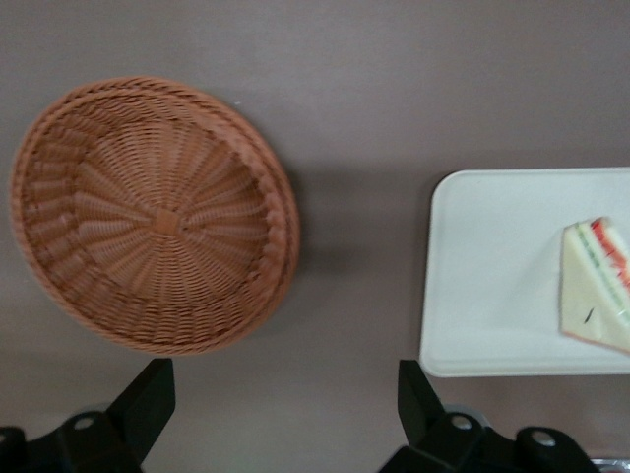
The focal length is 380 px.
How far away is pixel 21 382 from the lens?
1.691ft

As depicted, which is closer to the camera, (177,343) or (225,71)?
(225,71)

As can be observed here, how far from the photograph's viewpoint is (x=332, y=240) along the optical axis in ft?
1.466

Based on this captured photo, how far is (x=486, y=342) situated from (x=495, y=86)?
307 millimetres

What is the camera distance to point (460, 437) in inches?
3.82

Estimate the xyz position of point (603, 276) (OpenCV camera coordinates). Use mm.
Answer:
(342, 41, 453)

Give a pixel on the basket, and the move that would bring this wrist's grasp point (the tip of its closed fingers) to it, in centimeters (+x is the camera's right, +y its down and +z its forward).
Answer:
[153,212], offset (-17.2, -8.5, 26.1)

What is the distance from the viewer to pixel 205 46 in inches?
15.01

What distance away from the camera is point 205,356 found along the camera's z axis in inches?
19.67

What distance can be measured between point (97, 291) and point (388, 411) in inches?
15.91

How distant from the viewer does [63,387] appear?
51.8 centimetres

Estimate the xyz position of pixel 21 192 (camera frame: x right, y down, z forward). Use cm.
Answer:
(-29.3, -4.8, 37.5)

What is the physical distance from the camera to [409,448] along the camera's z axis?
8.7 cm

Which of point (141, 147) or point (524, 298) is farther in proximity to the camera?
point (524, 298)

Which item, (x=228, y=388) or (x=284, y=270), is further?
(x=228, y=388)

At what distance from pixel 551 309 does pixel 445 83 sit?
0.307 meters

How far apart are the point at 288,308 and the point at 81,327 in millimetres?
270

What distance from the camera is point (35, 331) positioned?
49.0 centimetres
